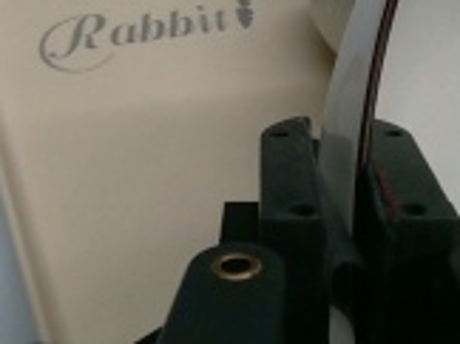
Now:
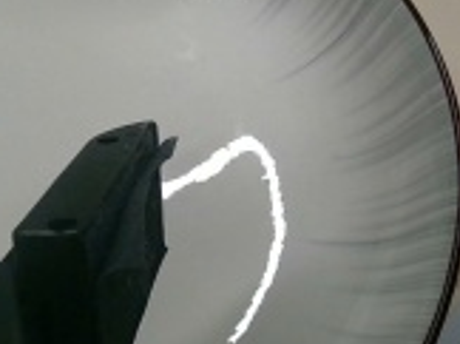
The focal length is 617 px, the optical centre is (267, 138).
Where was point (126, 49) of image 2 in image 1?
hidden
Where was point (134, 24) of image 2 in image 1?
hidden
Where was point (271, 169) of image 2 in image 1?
out of view
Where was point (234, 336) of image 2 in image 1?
out of view
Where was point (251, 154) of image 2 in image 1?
out of view
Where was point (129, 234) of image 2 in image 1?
on the gripper
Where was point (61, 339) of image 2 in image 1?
on the gripper
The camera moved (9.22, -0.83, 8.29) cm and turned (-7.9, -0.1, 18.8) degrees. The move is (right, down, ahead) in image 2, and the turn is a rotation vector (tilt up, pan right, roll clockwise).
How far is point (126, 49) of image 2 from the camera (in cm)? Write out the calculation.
Same point in image 1: hidden, so can't triangulate
Estimated depth ~ 17.1 cm
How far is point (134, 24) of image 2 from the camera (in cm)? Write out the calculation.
Same point in image 1: hidden, so can't triangulate
Estimated depth ~ 17.6 cm
